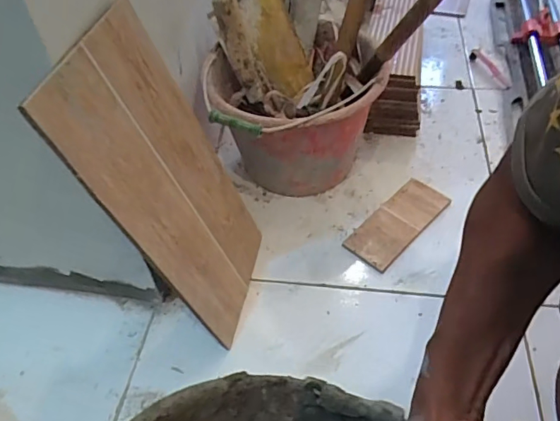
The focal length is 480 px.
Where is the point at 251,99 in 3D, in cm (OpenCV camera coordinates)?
(-4.9, -18.7, 80.0)

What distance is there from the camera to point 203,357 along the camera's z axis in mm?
637

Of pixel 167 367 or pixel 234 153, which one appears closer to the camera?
pixel 167 367

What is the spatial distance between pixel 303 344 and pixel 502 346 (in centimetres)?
31.5

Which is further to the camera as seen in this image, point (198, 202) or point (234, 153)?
point (234, 153)

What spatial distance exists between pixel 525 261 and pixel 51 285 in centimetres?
62.8

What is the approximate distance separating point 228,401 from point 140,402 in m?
0.22

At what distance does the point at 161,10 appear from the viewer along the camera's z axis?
0.66 metres

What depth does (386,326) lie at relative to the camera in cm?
64.3

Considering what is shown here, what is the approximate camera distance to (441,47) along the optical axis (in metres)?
1.09

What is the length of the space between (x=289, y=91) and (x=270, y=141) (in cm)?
13.3

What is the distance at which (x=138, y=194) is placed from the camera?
48.6cm

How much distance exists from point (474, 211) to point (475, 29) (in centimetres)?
90.5

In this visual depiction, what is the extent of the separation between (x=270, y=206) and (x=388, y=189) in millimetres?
201

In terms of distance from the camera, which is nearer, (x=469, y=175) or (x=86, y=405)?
(x=86, y=405)

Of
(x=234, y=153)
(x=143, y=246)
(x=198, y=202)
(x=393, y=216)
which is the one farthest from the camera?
(x=234, y=153)

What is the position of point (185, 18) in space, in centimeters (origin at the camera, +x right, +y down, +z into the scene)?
(-13.6, -27.6, 68.3)

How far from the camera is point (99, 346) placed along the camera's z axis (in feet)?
2.15

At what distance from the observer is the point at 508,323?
0.37 metres

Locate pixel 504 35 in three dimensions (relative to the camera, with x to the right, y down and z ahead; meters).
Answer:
(0.520, -0.404, 1.092)

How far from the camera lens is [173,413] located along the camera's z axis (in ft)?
1.29

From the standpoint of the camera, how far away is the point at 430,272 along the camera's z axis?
69.0 cm

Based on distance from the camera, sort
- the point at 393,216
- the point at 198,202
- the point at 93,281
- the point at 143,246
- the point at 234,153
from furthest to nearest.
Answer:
1. the point at 234,153
2. the point at 393,216
3. the point at 93,281
4. the point at 198,202
5. the point at 143,246
